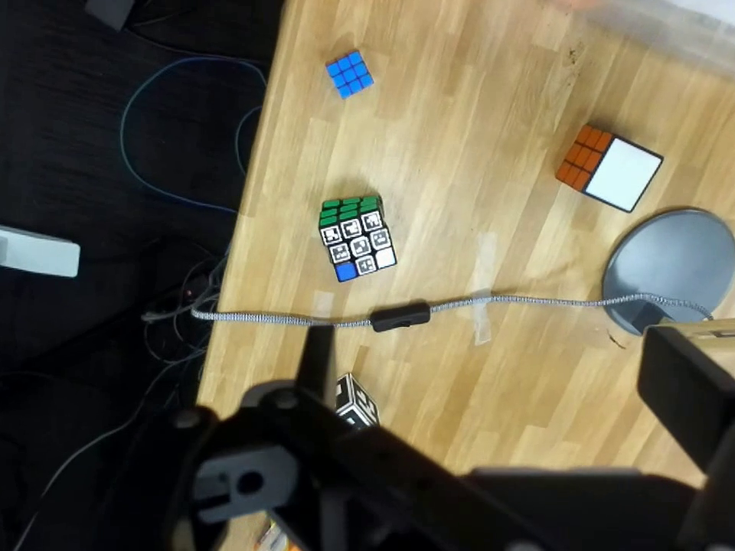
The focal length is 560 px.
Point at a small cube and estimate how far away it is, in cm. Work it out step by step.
Position in the image: (609, 169)
Edge pixels: (569, 148), (646, 186)
Apparent span = √((646 − 569)² + (186 − 148)²) = 86 px
Real span ≈ 7.6 cm
Depth = focal length × real span / apparent span = 560 × 7.6 / 86 = 49.5 cm
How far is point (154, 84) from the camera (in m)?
1.124
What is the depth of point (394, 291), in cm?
56.8
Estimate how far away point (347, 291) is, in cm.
56.2
